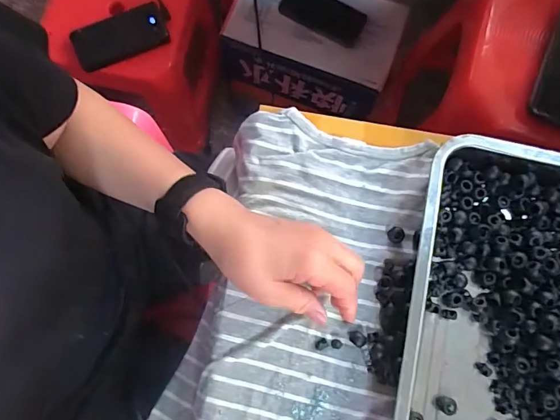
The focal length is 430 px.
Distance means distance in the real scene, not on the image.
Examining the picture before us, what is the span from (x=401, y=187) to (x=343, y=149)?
0.069 m

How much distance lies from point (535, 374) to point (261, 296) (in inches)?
10.33

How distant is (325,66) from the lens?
830 millimetres

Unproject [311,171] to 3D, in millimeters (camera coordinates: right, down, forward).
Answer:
(31, -38, 433)

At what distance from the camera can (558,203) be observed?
0.420 m

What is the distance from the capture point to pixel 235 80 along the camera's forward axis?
3.141ft

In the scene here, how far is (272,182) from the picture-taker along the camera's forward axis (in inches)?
16.83

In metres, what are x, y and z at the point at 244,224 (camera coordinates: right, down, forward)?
(-0.028, 0.011, 0.340)

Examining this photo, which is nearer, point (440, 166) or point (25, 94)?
point (25, 94)

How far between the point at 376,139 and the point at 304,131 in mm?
75

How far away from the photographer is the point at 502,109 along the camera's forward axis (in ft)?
1.886

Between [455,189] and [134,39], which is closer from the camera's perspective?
[455,189]

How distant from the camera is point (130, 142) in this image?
0.386 metres

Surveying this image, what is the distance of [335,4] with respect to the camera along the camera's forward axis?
86.0 cm

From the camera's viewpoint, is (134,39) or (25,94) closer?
(25,94)

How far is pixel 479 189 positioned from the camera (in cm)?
41.9

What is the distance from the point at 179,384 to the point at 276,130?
0.901 feet

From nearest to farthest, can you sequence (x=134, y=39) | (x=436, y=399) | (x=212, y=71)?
(x=436, y=399) → (x=134, y=39) → (x=212, y=71)

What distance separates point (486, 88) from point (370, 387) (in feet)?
1.428

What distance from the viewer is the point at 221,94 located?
96.8 cm

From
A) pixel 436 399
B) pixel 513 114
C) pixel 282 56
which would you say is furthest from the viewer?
pixel 282 56

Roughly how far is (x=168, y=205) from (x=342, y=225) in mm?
171

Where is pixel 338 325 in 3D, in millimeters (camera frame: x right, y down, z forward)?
(55, 108, 404)
